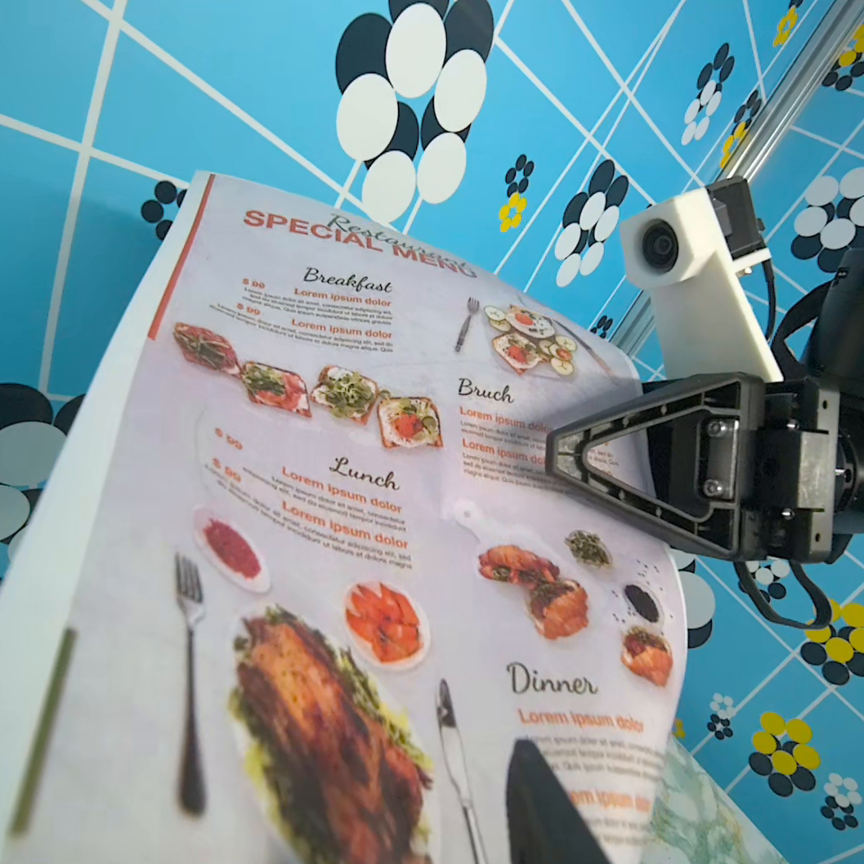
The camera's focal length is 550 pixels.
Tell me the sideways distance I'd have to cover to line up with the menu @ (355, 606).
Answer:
left by 1.1 centimetres
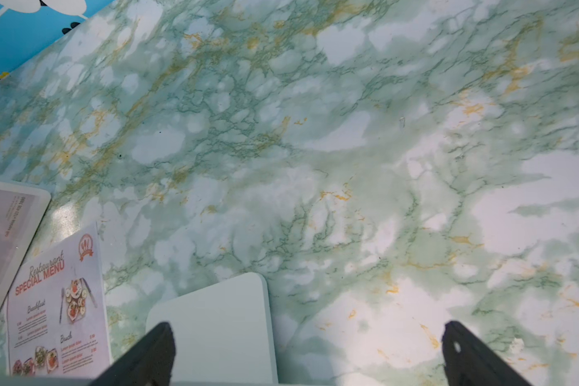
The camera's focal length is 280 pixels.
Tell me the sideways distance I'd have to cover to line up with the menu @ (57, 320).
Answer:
left by 30.8 centimetres
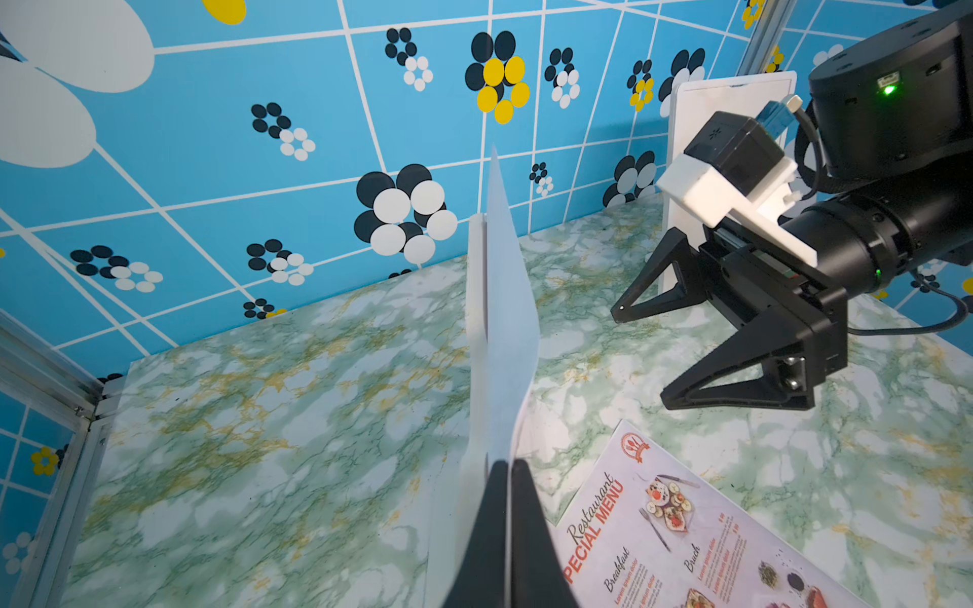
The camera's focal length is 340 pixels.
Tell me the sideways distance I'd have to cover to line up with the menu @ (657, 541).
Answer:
right by 15.8 centimetres
